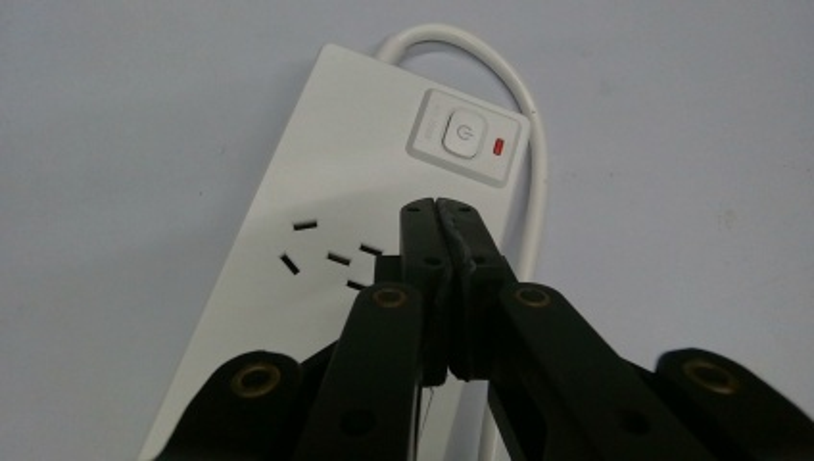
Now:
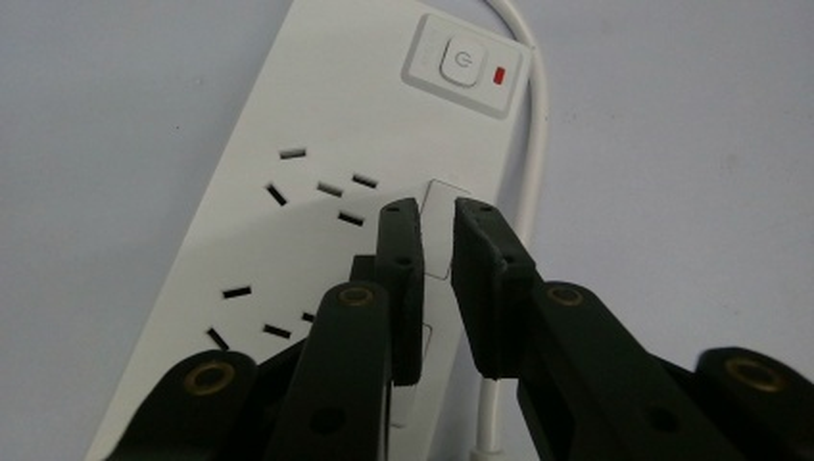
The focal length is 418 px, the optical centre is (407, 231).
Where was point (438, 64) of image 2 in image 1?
[441, 137]
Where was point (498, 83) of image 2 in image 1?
[497, 154]
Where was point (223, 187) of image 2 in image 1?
[241, 257]
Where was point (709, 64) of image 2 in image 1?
[705, 121]
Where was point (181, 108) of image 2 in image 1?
[204, 175]
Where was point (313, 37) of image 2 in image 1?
[326, 114]
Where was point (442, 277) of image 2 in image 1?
hidden
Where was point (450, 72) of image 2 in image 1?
[452, 145]
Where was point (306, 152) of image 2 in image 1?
[317, 223]
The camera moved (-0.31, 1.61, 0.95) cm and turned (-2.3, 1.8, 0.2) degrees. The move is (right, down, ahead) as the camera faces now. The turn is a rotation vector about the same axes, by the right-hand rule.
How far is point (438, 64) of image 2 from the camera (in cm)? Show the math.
Match in image 1: (441, 137)
Lens distortion: small
With the camera's turn undone = (441, 137) rotated by (2.3, -1.8, -0.2) degrees = (428, 119)
Parallax in y = 119 - 64 = 55 px
Pixels from centre = 119 - 231 = -112 px
Depth = (focal length * move down - pixels from centre * move ahead) / parallax = (418 * 1.61 - (-112) * 0.95) / 55 = (672.98 - (-106.4)) / 55 = 779.38 / 55 = 14.2 cm
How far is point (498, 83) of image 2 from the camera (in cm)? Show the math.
Match in image 1: (497, 154)
Lens distortion: small
With the camera's turn undone = (497, 154) rotated by (2.3, -1.8, -0.2) degrees = (484, 137)
Parallax in y = 137 - 83 = 54 px
Pixels from centre = 137 - 231 = -94 px
Depth = (focal length * move down - pixels from centre * move ahead) / parallax = (418 * 1.61 - (-94) * 0.95) / 54 = (672.98 - (-89.3)) / 54 = 762.28 / 54 = 14.1 cm
